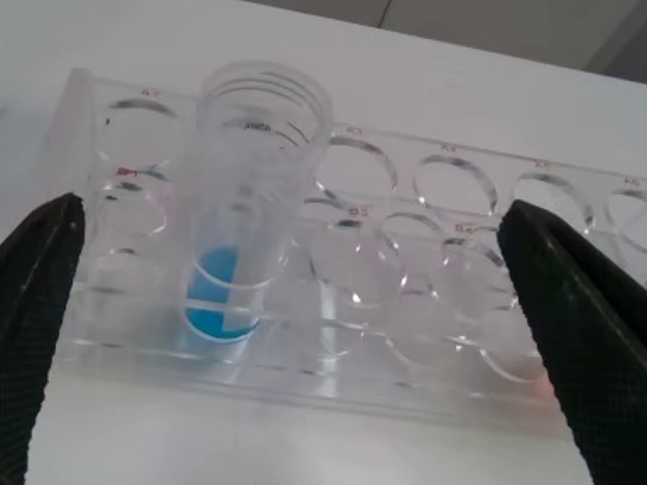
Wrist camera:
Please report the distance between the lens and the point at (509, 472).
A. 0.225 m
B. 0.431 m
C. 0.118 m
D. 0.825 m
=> A
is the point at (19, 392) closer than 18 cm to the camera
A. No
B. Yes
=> B
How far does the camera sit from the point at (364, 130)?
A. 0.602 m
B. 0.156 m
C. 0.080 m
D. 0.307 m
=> D
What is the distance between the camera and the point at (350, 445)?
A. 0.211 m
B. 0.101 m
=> A
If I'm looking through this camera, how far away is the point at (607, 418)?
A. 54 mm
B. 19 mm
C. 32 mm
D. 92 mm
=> D
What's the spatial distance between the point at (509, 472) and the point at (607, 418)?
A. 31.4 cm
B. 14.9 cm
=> B
